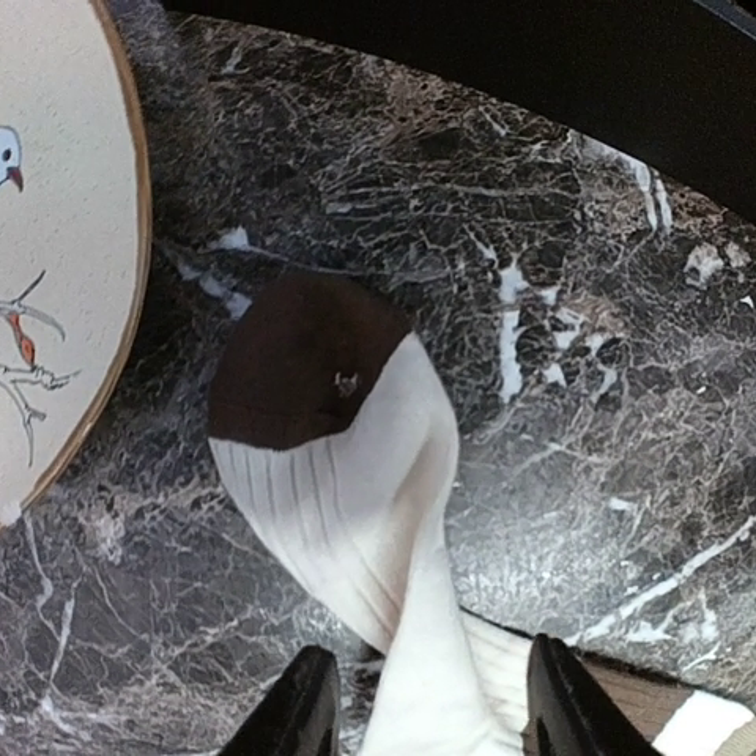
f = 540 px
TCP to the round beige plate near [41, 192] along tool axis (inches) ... 3
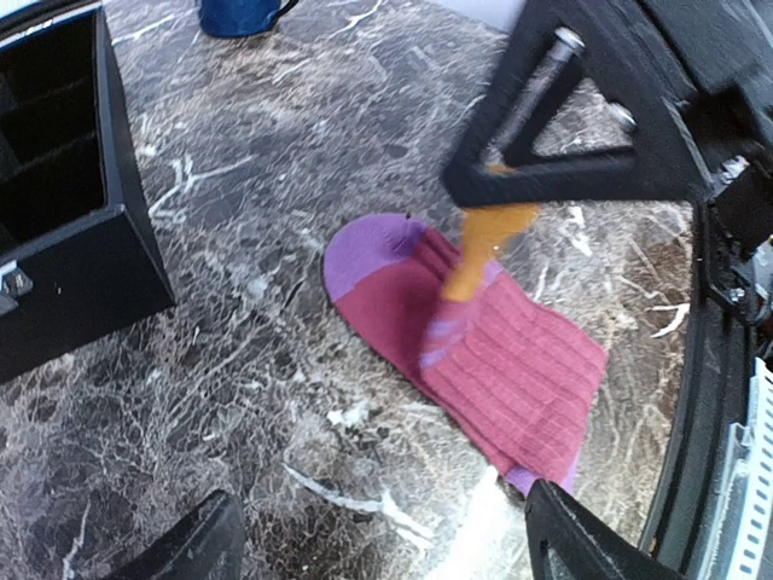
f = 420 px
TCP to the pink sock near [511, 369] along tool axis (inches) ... 4
